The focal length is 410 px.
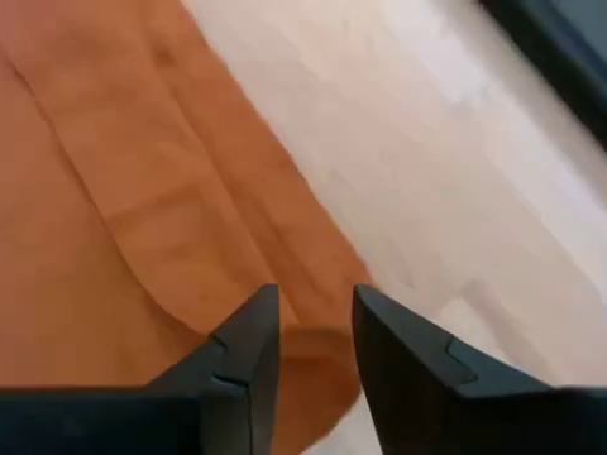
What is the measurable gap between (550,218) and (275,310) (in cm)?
17.8

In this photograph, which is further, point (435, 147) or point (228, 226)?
point (435, 147)

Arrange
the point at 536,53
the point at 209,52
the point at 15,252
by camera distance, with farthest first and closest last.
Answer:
the point at 536,53
the point at 209,52
the point at 15,252

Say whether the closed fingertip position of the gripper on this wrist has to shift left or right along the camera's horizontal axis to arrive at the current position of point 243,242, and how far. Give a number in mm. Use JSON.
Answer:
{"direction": "left", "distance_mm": 29}

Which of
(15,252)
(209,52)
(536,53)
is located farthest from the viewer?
(536,53)

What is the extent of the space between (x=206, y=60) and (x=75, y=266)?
0.345 ft

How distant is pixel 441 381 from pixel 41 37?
197 millimetres

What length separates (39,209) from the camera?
150mm

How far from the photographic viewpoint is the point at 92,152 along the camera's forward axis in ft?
0.524

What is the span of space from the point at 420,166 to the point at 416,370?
14.3 cm

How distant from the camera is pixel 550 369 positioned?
18.8 centimetres

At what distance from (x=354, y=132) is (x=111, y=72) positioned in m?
0.110

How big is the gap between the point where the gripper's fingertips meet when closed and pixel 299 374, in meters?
0.061

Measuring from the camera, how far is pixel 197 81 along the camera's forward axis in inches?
7.08

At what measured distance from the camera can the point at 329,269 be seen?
6.77 inches

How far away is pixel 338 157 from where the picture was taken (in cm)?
18.8

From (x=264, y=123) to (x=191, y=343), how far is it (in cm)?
9.8

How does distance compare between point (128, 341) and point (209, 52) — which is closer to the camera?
point (128, 341)

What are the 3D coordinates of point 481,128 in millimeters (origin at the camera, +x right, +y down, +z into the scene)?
(89, -50, 213)

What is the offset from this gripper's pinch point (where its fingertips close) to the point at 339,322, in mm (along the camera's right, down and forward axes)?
(10, 19, 55)

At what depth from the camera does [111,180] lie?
0.521 ft

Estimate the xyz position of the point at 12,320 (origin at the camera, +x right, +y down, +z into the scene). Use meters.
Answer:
(-0.103, 0.033, 0.138)

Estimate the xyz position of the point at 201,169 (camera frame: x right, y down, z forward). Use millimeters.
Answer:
(-42, -24, 169)

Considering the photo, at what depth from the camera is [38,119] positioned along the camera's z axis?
0.159m

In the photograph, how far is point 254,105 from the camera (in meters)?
0.184

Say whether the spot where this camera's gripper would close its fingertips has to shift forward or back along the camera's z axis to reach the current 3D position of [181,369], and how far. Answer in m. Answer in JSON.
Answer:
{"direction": "back", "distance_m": 0.048}

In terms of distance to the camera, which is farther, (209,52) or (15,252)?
(209,52)
